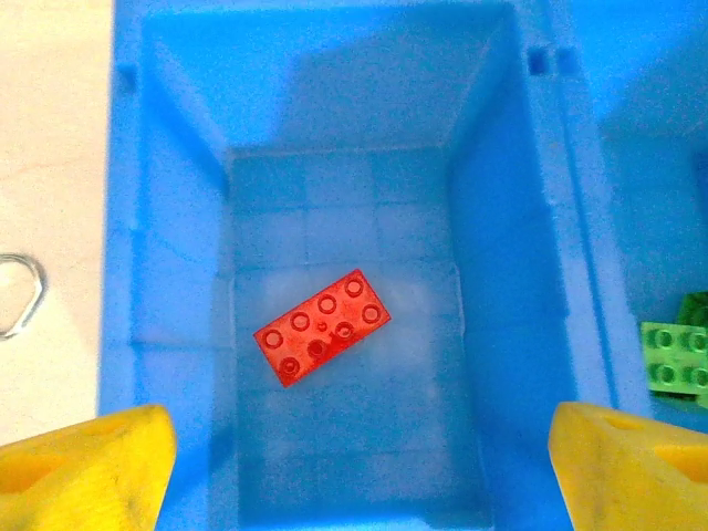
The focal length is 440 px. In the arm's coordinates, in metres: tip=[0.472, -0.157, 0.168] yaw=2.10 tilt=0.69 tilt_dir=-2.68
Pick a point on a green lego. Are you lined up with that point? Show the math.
Green lego: at (675, 347)
Spot straight below the gripper: (346, 392)
Offset right in the picture ≈ 0.153 m
Offset up in the picture ≈ 0.020 m
Picture right, in the arm's axes = (cos(yaw), sin(yaw)) = (cos(2.10), sin(2.10)) = (-0.505, 0.863)
Picture up, in the arm's axes = (-sin(yaw), cos(yaw)) = (-0.863, -0.505)
Move = offset right * picture right + offset up * picture up = 0.153 * (-0.505, 0.863) + 0.020 * (-0.863, -0.505) = (-0.095, 0.122) m
Goal = tip + move = (0.472, -0.157) + (-0.095, 0.122) = (0.377, -0.035) m
Length of the move = sqrt((-0.095)^2 + 0.122^2) = 0.155 m
Lined up (within 0.02 m)? 0.155 >= 0.02, so no
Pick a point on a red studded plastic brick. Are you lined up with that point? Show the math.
Red studded plastic brick: at (345, 312)
Spot straight below the gripper: (346, 392)
Offset right in the picture ≈ -0.001 m
Offset up in the picture ≈ 0.040 m
Picture right, in the arm's axes = (cos(yaw), sin(yaw)) = (cos(2.10), sin(2.10)) = (-0.505, 0.863)
Picture up, in the arm's axes = (-sin(yaw), cos(yaw)) = (-0.863, -0.505)
Move = offset right * picture right + offset up * picture up = -0.001 * (-0.505, 0.863) + 0.040 * (-0.863, -0.505) = (-0.034, -0.021) m
Goal = tip + move = (0.472, -0.157) + (-0.034, -0.021) = (0.438, -0.178) m
Length of the move = sqrt((-0.034)^2 + (-0.021)^2) = 0.040 m
Lined up (within 0.02 m)? 0.040 >= 0.02, so no
